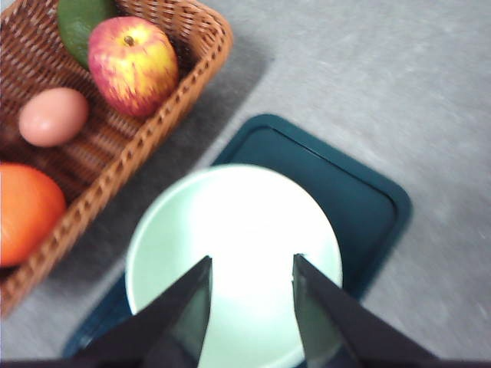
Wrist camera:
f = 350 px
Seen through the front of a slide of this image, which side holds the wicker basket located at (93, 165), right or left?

left

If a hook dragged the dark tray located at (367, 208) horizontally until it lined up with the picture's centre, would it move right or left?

left

